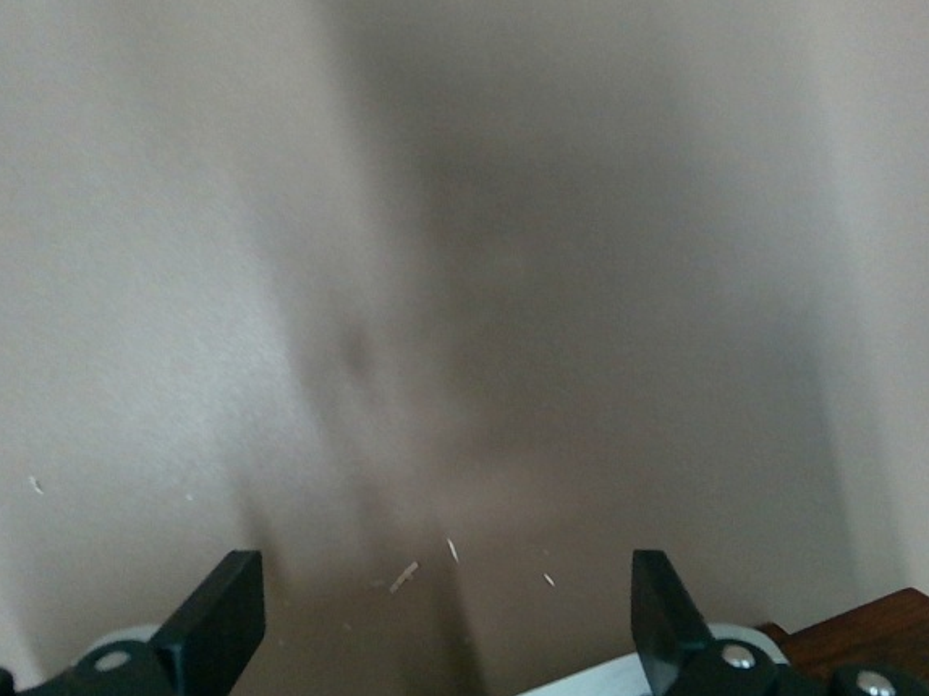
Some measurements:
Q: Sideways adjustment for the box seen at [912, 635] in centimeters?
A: right by 17
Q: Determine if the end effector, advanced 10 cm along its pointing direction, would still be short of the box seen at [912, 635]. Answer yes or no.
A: No
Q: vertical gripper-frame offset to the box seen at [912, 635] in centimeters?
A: down by 5
